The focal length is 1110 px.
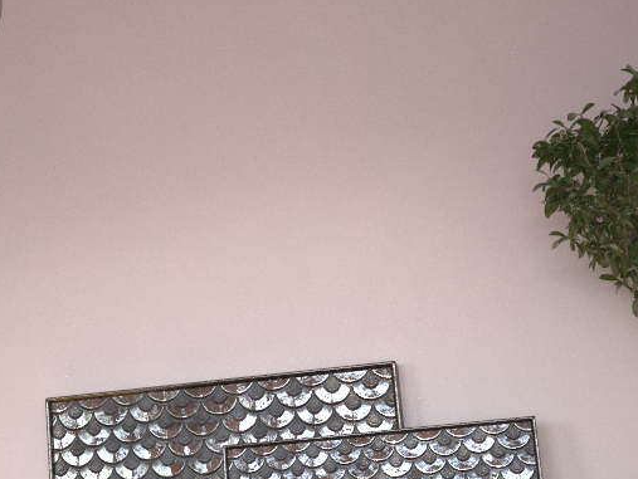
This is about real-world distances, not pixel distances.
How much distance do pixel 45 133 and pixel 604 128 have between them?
1994 mm

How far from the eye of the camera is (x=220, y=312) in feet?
12.9

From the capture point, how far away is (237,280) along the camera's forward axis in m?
3.94

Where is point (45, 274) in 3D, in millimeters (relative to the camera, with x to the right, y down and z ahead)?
(-1006, 128, 4055)

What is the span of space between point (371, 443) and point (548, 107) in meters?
1.29

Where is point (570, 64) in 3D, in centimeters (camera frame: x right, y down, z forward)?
(85, -58, 390)

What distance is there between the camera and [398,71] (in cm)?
398

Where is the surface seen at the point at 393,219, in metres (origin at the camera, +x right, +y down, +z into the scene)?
(0.25, -0.07, 3.90)

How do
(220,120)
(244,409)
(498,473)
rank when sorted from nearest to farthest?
(498,473), (244,409), (220,120)

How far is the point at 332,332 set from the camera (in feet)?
12.7

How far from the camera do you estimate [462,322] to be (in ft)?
12.5

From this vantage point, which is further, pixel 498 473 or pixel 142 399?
pixel 142 399

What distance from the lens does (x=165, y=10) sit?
416 centimetres

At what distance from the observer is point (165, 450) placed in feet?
12.4

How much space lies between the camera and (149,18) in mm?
4160

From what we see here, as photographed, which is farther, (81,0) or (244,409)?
(81,0)

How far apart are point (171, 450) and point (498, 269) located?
128 cm

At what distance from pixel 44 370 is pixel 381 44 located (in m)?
1.68

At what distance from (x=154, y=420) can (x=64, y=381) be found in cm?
40

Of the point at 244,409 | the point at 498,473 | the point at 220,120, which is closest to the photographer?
the point at 498,473

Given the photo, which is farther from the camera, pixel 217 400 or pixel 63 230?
pixel 63 230

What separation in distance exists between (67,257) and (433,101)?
4.68ft

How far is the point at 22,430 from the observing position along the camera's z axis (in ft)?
13.0
